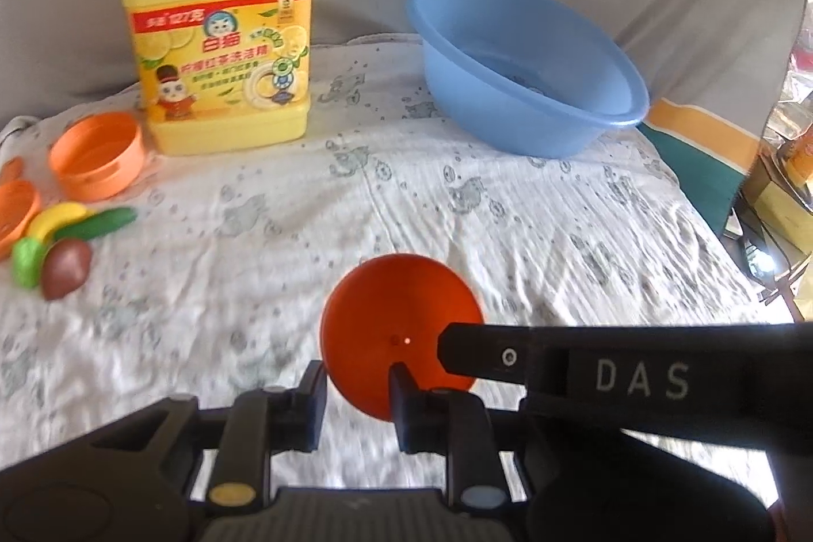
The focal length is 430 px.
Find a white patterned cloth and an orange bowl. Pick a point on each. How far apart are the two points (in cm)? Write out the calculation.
White patterned cloth: at (203, 300), depth ≈ 28.1 cm
Orange bowl: at (389, 312), depth ≈ 16.0 cm
Offset in the image plane ≈ 11.7 cm
Depth offset = 28.1 - 16.0 = 12.1 cm
Distance = √(offset in the image plane² + depth offset²) = √(11.7² + 12.1²) = 16.8 cm
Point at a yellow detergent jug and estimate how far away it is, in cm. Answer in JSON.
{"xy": [220, 14], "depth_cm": 26.4}
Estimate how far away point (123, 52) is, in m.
0.392
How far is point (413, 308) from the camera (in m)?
0.161
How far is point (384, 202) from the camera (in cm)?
34.8
